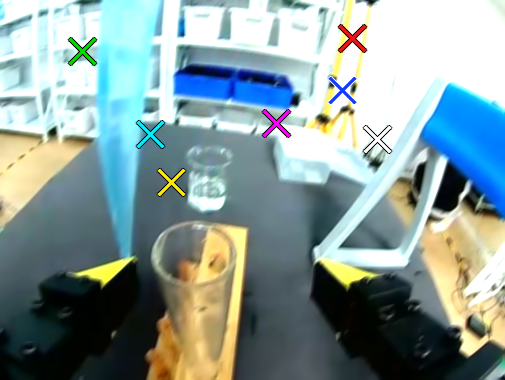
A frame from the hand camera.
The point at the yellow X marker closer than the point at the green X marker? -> yes
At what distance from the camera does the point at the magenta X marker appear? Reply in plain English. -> Estimated at 2.21 m.
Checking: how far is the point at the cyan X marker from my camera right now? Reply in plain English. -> Somewhere near 0.57 m.
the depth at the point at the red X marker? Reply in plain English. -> Depth: 1.79 m.
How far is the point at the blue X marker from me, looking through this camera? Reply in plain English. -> Somewhere near 2.08 m.
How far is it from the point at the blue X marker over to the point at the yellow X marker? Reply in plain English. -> The distance is about 2.13 m.
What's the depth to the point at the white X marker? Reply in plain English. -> I'd say 2.38 m.
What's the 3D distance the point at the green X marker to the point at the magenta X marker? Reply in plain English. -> ~2.14 m
